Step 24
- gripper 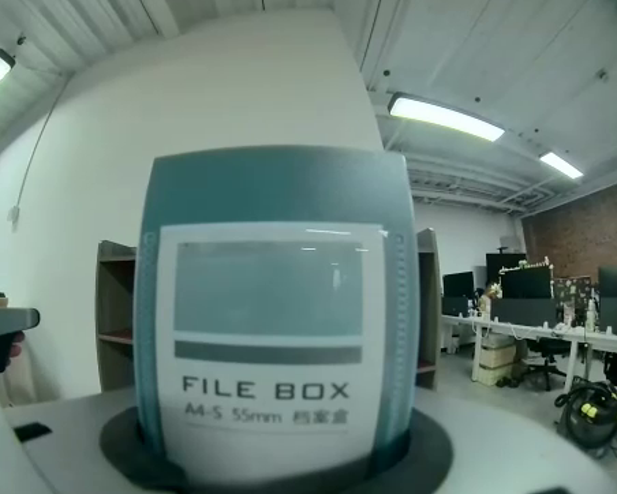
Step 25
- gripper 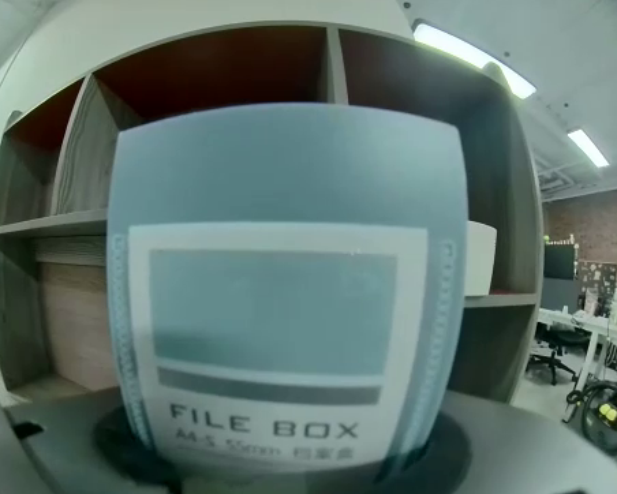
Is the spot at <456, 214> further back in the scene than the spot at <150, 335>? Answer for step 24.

Yes.

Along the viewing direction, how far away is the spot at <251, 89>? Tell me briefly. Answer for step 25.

Close to 0.258 meters.

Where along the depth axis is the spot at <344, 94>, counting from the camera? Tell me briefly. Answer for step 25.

About 0.161 meters from the camera.

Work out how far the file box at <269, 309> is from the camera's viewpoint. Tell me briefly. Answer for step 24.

Depth: 0.055 meters.

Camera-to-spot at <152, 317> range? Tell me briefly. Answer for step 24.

0.051 meters.

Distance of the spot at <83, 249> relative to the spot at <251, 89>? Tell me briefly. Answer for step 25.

Roughly 0.388 meters.

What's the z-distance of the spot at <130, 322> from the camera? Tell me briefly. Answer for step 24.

That's 0.458 meters.

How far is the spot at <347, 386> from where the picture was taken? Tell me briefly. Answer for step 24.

Close to 0.052 meters.

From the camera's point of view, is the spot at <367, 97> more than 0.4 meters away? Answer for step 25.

No.

